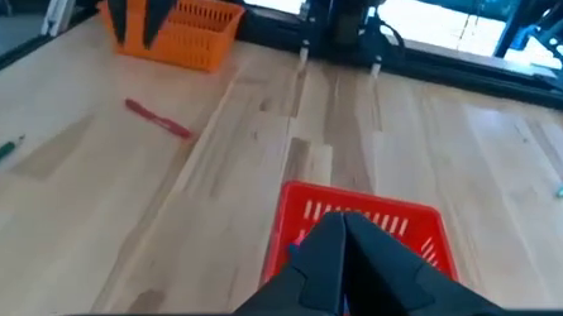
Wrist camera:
### I want to know how far pixel x=39, y=237 is from pixel x=46, y=245. I need it in m.
About 0.010 m.

### Estimate how far from the lens pixel x=113, y=49 is. I need it in m.
About 0.522 m.

### What's the depth of pixel x=471, y=190 in this frame in m?
About 0.403 m.

